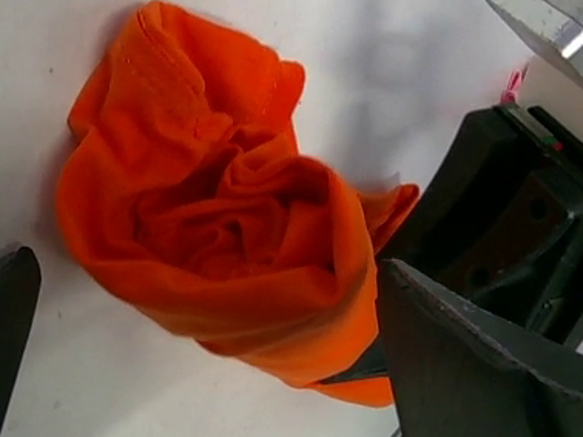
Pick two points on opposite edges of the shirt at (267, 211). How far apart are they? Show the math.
Actual size ≈ 8.5 cm
Edges: (69, 116), (376, 264)
Size in the image = √((376 − 69)² + (264 − 116)²) = 341 px
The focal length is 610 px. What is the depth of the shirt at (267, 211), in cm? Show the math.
Distance = focal length × actual size ÷ size in the image = 610 × 8.5 ÷ 341 = 15.2 cm
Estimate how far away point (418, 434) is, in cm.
11.5
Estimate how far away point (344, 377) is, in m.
0.252
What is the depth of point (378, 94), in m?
0.310
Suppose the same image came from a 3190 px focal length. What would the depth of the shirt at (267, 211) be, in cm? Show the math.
Distance = focal length × actual size ÷ size in the image = 3190 × 8.5 ÷ 341 = 79.5 cm
